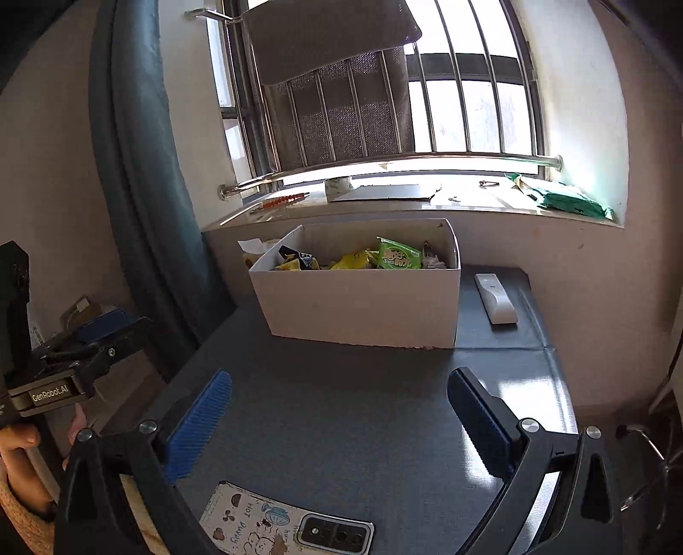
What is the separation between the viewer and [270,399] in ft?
1.01

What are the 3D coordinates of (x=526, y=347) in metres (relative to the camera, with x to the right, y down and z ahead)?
(0.264, 0.073, 0.291)

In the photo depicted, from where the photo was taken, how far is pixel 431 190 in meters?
0.63

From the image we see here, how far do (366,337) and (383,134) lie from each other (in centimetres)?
79.5

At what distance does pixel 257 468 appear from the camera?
225 mm

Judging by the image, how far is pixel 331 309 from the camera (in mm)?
349

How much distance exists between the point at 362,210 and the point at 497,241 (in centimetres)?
30.5

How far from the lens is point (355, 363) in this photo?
0.34 m

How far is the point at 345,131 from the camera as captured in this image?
85.1 cm

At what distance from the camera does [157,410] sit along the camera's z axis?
303 mm

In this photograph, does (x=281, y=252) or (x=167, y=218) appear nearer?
(x=281, y=252)

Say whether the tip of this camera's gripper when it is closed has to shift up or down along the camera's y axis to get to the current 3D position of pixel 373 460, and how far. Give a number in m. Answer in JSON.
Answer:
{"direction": "down", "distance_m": 0.126}

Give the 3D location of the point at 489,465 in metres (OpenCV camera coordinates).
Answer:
(0.051, 0.057, 0.063)

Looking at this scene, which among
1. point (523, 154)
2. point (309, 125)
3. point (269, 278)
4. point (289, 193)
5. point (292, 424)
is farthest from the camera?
point (289, 193)

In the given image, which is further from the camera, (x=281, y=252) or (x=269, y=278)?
(x=281, y=252)

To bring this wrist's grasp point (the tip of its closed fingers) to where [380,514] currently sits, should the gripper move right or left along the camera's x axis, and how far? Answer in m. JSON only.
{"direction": "right", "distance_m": 0.037}

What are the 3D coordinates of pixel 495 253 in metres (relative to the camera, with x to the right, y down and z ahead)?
(0.337, -0.089, 0.481)

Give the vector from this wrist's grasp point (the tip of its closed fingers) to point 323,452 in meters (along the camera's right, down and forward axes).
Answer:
(-0.015, 0.127, 0.108)

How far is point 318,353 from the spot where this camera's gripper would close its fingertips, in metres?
0.25

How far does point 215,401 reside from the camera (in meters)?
0.09

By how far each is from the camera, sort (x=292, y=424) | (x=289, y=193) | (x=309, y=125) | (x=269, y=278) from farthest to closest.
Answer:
(x=289, y=193) → (x=309, y=125) → (x=269, y=278) → (x=292, y=424)

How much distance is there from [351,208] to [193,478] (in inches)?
23.12

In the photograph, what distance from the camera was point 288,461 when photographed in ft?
0.76

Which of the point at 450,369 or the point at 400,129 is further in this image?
the point at 400,129

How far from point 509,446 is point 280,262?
0.44 metres

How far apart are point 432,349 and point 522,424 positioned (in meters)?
0.28

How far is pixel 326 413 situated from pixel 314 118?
1005 millimetres
